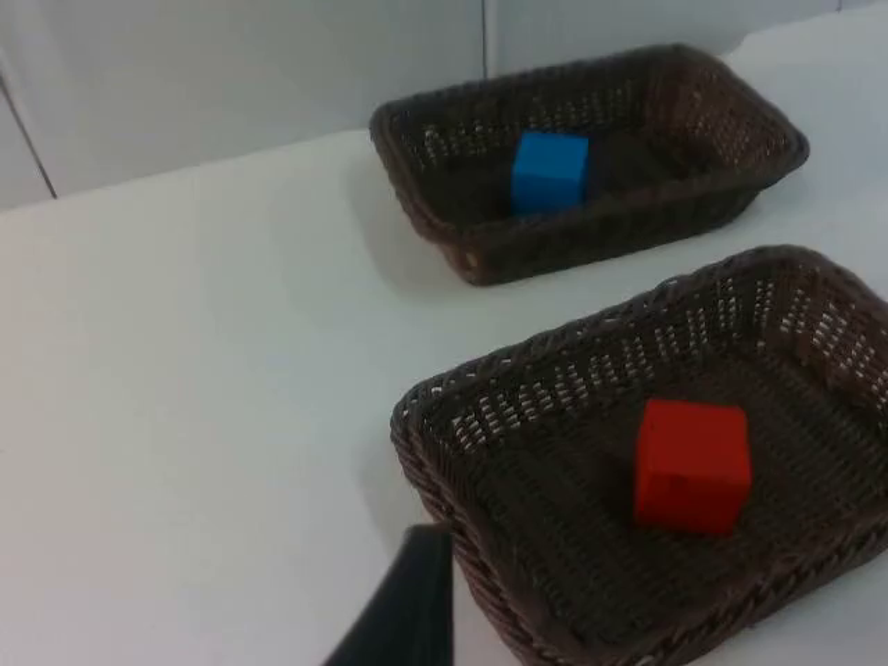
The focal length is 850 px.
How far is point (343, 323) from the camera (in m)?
0.604
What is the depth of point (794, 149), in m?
0.612
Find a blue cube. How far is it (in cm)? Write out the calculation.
Location: (550, 171)
Endpoints: (511, 174), (587, 174)
Size in the image = 587 - 511 = 76 px
Real size: about 5.4 cm
Depth = focal length * real size / size in the image = 850 * 5.4 / 76 = 60.4 cm
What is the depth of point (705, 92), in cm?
69.5
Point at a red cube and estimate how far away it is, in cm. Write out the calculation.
Location: (693, 465)
Endpoints: (689, 532), (697, 403)
Size in the image = sqrt((697 - 689)^2 + (532 - 403)^2) = 129 px
Real size: about 6.8 cm
Depth = focal length * real size / size in the image = 850 * 6.8 / 129 = 44.8 cm
